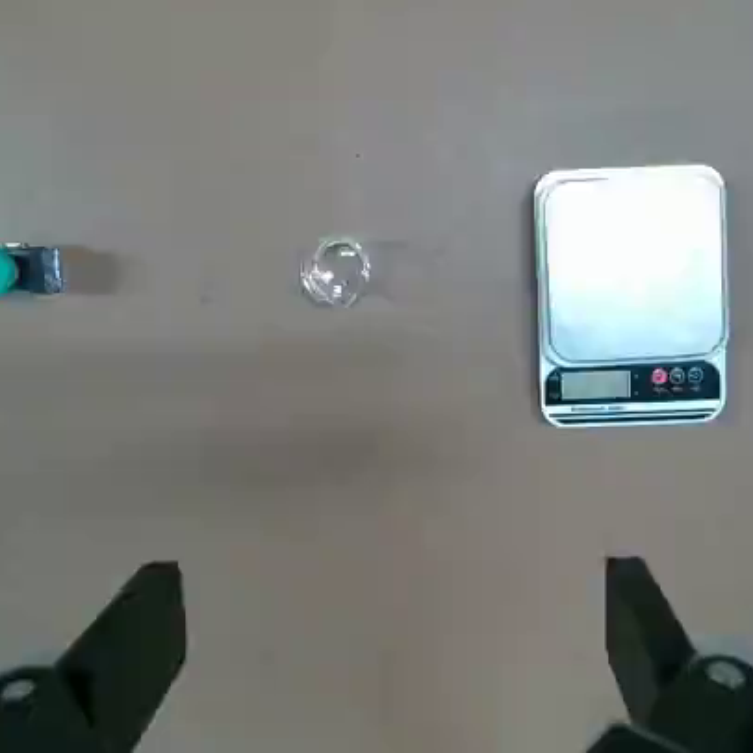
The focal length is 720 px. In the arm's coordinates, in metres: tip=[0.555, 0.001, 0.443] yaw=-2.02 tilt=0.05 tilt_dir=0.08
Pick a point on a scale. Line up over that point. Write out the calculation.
Scale: pixel (629, 238)
Where the gripper would land: (444, 337)
Error right in the picture ≈ 0.142 m
Error up in the picture ≈ 0.078 m
Picture right, in the arm's axes = (cos(yaw), sin(yaw)) = (cos(-2.02), sin(-2.02)) = (-0.434, -0.901)
Picture up, in the arm's axes = (-sin(yaw), cos(yaw)) = (0.901, -0.434)
Move = error right × picture right + error up × picture up = 0.142 × (-0.434, -0.901) + 0.078 × (0.901, -0.434) = (0.009, -0.162) m
New position = tip + move = (0.555, 0.001) + (0.009, -0.162) = (0.564, -0.161) m
Distance to move = √(0.009² + (-0.162)²) = 0.162 m
Lined up to begin with (within 0.02 m)? 0.162 ≥ 0.02, so no
